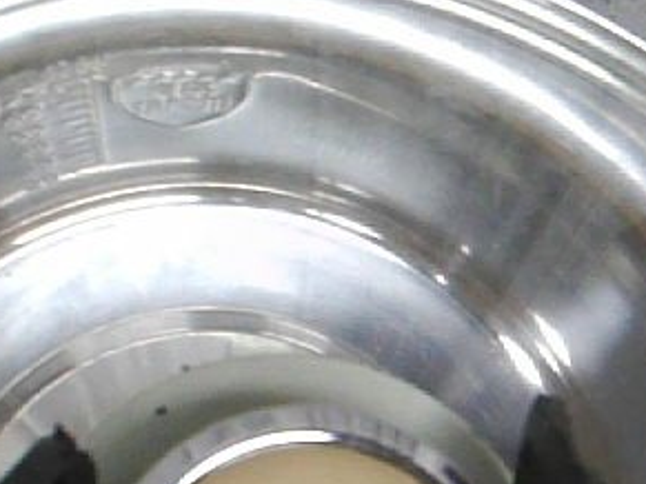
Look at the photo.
- Say whether pixel <387, 147> is located less than 29 cm from the camera that shot this.
A. No
B. Yes
- B.
- Say whether pixel <540, 69> is located less than 9 cm from the camera that shot this.
A. Yes
B. No
- B.
- Say whether pixel <325, 185> is located less than 60 cm from the camera that shot this.
A. Yes
B. No
- A.
- Say whether pixel <336, 431> is located less than 20 cm from the camera that shot this.
A. No
B. Yes
- B.
- Say whether pixel <598, 469> is located less than 10 cm from the camera that shot this.
A. Yes
B. No
- B.
